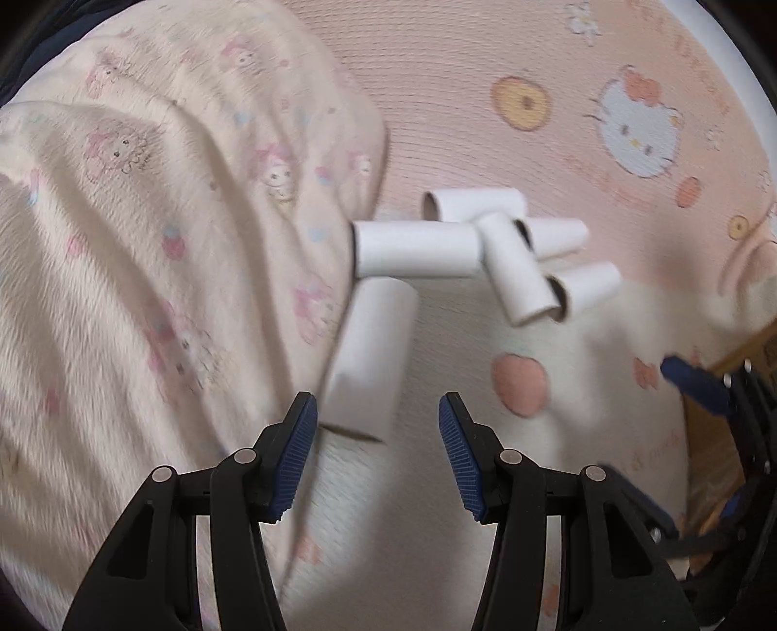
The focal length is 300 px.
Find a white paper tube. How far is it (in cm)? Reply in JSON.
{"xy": [363, 389], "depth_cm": 15.8}
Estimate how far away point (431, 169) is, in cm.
27.8
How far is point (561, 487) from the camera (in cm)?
6.4
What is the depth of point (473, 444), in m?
0.083
